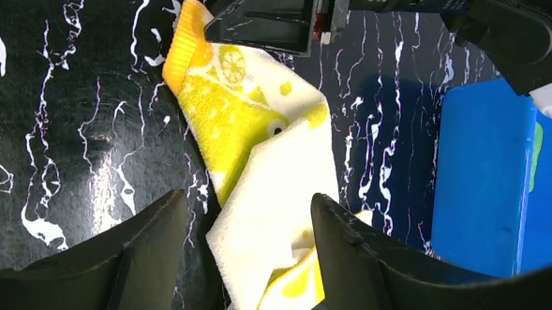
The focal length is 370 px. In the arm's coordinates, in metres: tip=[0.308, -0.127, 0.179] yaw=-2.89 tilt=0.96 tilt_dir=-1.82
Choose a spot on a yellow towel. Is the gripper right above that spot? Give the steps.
Yellow towel: at (259, 122)
Going straight down, the gripper lands at: (128, 165)
Offset right in the image ≈ 0.114 m
Offset up in the image ≈ 0.037 m
Image right, in the arm's axes = (cos(yaw), sin(yaw)) = (cos(-2.89), sin(-2.89)) = (-0.969, -0.249)
Image up, in the arm's axes = (-sin(yaw), cos(yaw)) = (0.249, -0.969)
Move = offset right × image right + offset up × image up = 0.114 × (-0.969, -0.249) + 0.037 × (0.249, -0.969) = (-0.101, -0.064) m
Target = tip + move = (0.308, -0.127) + (-0.101, -0.064) = (0.207, -0.191) m
Distance to move = √((-0.101)² + (-0.064)²) = 0.120 m
Lined up (within 0.02 m)? 0.120 ≥ 0.02, so no
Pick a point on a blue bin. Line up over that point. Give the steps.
Blue bin: at (492, 207)
Going straight down, the gripper lands at: (128, 165)
Offset right in the image ≈ 0.418 m
Offset up in the image ≈ -0.062 m
Image right, in the arm's axes = (cos(yaw), sin(yaw)) = (cos(-2.89), sin(-2.89)) = (-0.969, -0.249)
Image up, in the arm's axes = (-sin(yaw), cos(yaw)) = (0.249, -0.969)
Move = offset right × image right + offset up × image up = 0.418 × (-0.969, -0.249) + (-0.062) × (0.249, -0.969) = (-0.420, -0.044) m
Target = tip + move = (0.308, -0.127) + (-0.420, -0.044) = (-0.112, -0.171) m
Distance to move = √((-0.420)² + (-0.044)²) = 0.422 m
Lined up already (within 0.02 m)? 0.422 ≥ 0.02, so no
